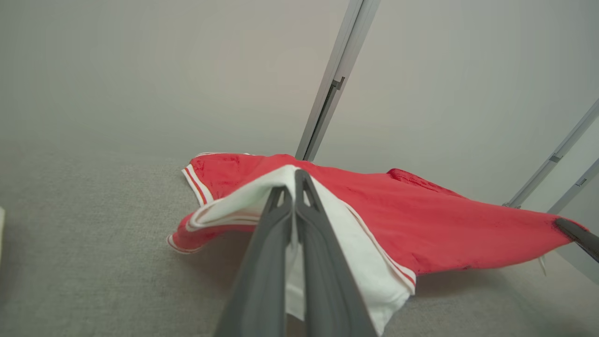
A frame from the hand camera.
The distance between the camera and point x=387, y=64 comes out to 60 centimetres.
Comparing point x=549, y=36 and point x=322, y=55, the smaller distance from the camera belongs to point x=322, y=55.
The 3D distance between point x=322, y=55 and point x=456, y=62 comes to 39 centimetres.
Of point x=488, y=13 and point x=474, y=182, the lower depth value goes to point x=488, y=13.
The range from the camera to point x=168, y=165 is 30 centimetres.
In this image, the depth of point x=456, y=62 is roughly 63 centimetres.
